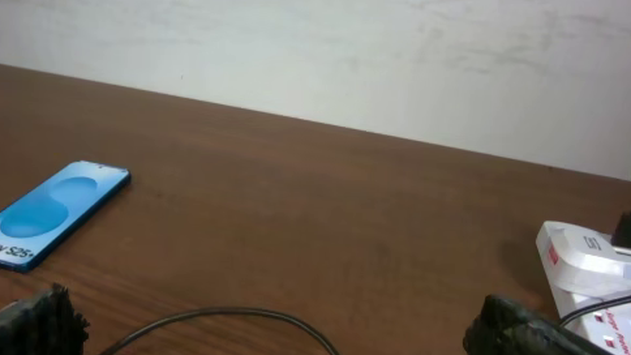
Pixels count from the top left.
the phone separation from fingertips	34.6 cm
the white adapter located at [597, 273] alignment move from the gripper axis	right by 23.4 cm / down by 13.6 cm
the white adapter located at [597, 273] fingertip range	32.2 cm
